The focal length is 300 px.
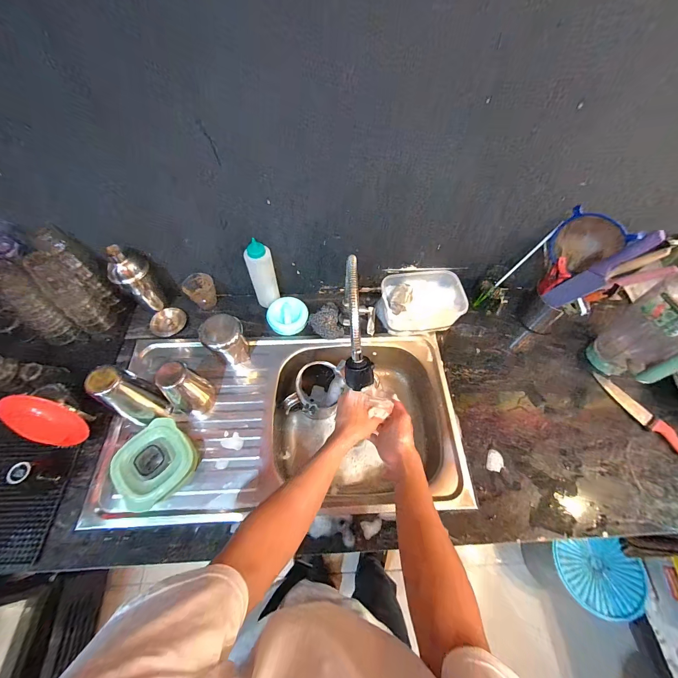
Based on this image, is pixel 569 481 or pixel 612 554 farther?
pixel 612 554

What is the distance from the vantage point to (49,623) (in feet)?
2.950

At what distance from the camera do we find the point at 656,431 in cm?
66.7

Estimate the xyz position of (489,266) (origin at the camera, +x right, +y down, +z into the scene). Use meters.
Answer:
(0.386, -0.186, 0.776)

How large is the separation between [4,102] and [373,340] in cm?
80.1

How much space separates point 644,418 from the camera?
0.680 m

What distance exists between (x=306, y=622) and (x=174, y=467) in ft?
1.216

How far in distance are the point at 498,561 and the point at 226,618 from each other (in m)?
1.451

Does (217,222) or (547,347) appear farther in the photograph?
(547,347)

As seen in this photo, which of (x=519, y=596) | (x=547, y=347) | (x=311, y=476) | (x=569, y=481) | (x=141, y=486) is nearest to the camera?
(x=311, y=476)

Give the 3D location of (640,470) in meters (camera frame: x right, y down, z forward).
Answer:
(0.640, 0.279, 0.640)

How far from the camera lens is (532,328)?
2.717ft

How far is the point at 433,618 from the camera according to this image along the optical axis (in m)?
0.356

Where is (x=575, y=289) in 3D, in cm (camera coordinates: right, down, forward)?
(51.7, -10.7, 66.0)

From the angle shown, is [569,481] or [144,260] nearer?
[569,481]

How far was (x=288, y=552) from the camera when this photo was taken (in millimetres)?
396

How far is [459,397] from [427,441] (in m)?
0.129

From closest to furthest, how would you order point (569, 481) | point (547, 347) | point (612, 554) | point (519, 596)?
point (569, 481) → point (547, 347) → point (612, 554) → point (519, 596)

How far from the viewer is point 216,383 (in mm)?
692

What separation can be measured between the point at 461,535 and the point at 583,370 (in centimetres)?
52.0

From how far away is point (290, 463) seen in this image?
69.8 cm

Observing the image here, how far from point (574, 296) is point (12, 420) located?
1.147m

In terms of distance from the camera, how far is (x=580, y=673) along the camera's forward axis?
43.87 inches
